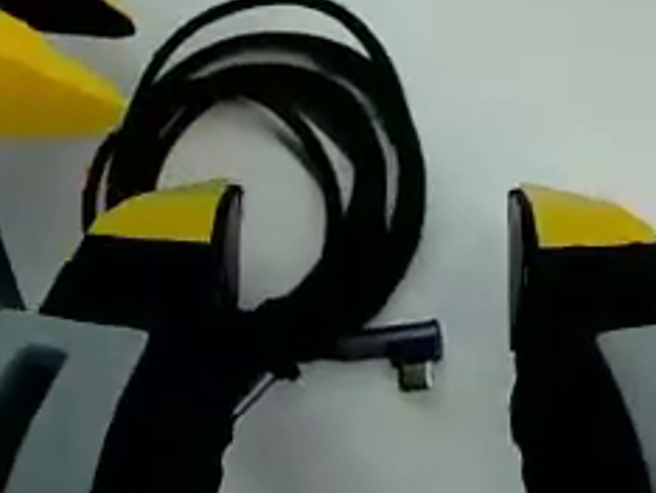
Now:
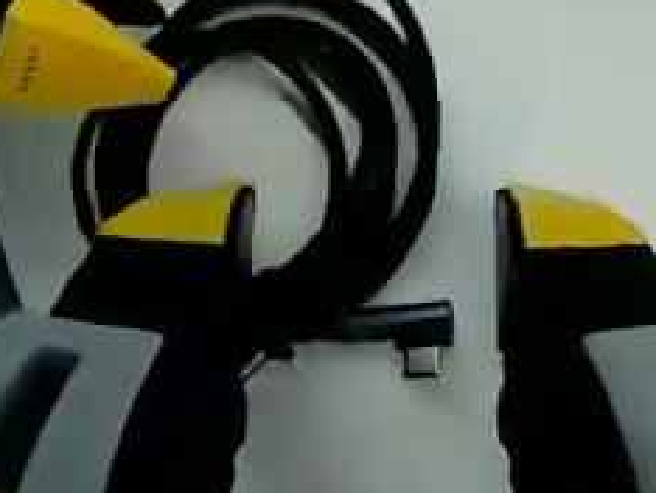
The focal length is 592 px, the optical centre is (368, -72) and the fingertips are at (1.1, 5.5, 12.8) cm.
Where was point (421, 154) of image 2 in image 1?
[410, 192]
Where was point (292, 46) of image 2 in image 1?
[289, 93]
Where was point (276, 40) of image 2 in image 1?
[272, 87]
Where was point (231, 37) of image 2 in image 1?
[227, 84]
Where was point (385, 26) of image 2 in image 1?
[368, 70]
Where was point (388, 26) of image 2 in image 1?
[369, 69]
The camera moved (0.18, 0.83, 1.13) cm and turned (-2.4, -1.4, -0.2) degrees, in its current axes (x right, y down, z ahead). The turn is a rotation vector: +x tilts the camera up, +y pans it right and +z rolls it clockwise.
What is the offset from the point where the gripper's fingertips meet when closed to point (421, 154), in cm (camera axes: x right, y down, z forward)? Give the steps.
In image 1: (410, 192)
Lens distortion: too large to triangulate
Depth ≈ 13.3 cm
Right of the camera ≈ 1.3 cm
Down from the camera ≈ 5.4 cm
Offset = (right, down, depth) - fingertips = (1.3, 5.4, 13.3) - (1.1, 5.5, 12.8) = (0.2, -0.1, 0.5) cm
If I closed now, would that point be between the fingertips? maybe
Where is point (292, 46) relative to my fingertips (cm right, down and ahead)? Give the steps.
In image 1: (289, 93)
Lens distortion: too large to triangulate
Depth ≈ 16.5 cm
Right of the camera = (x - centre x) * depth / focal length = (292 - 368) * 16.5 / 592 = -2.1 cm
Down from the camera = (y - centre y) * depth / focal length = (46 - (-72)) * 16.5 / 592 = 3.3 cm
Offset = (right, down, depth) - fingertips = (-2.1, 3.3, 16.5) - (1.1, 5.5, 12.8) = (-3.2, -2.2, 3.7) cm
If I closed now, would that point be between the fingertips? no
